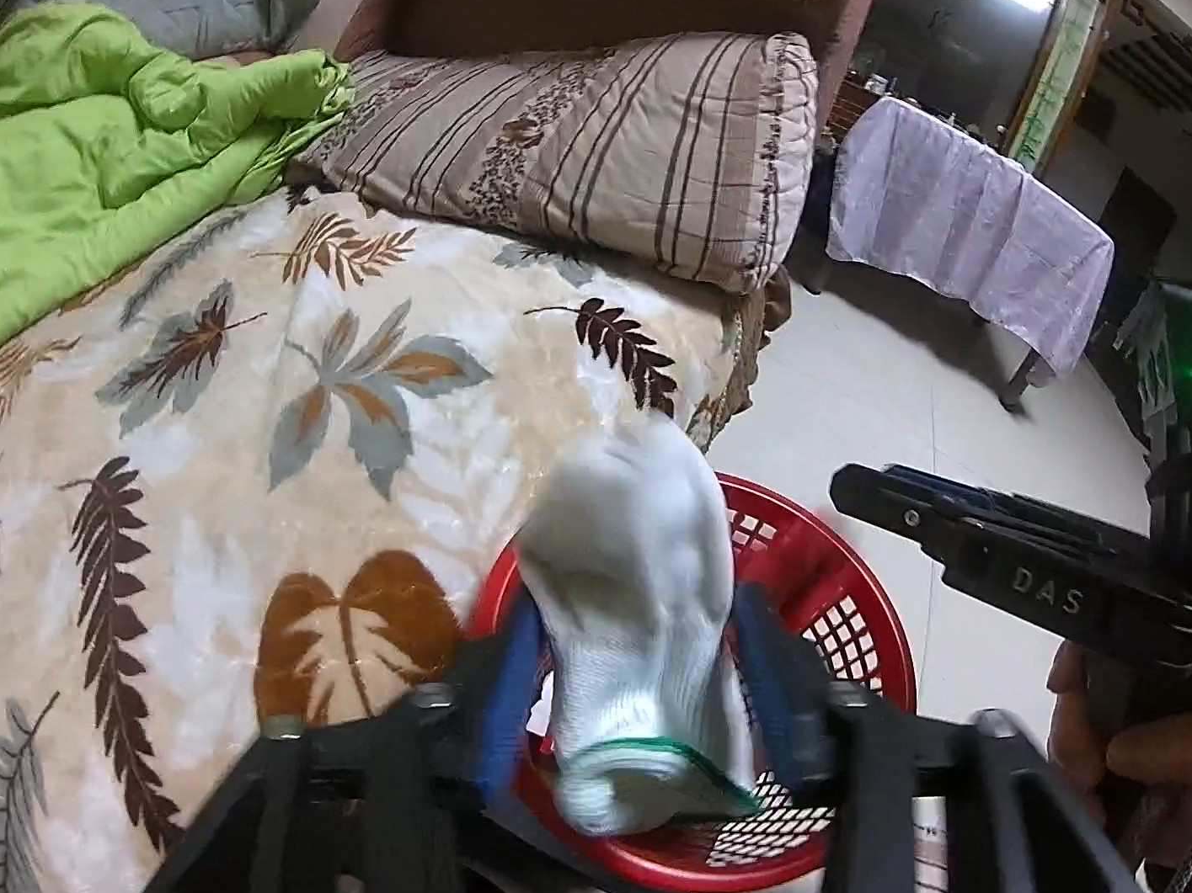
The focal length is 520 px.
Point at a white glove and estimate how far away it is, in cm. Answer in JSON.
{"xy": [637, 616], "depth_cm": 9.5}
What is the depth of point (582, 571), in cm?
9.6
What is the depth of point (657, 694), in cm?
9.5
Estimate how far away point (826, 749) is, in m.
0.065
